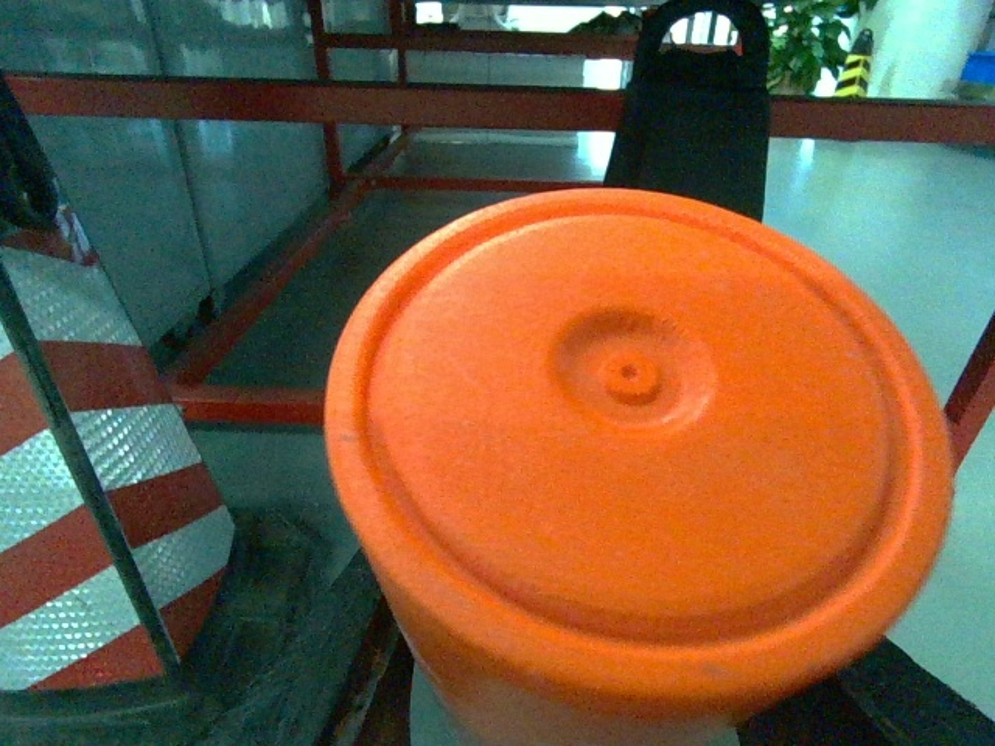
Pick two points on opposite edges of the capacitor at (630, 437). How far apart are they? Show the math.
Actual size ≈ 5.6 cm
Opposite edges: (511, 199), (764, 704)
Apparent size = √((764 − 511)² + (704 − 199)²) = 565 px
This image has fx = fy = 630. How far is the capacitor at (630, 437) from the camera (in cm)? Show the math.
Depth = focal length × actual size ÷ apparent size = 630 × 5.6 ÷ 565 = 6.2 cm
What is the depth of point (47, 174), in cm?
46.8
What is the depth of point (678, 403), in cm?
6.0
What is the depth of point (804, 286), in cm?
6.2
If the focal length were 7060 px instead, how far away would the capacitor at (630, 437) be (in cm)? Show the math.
Depth = focal length × actual size ÷ apparent size = 7060 × 5.6 ÷ 565 = 70.0 cm
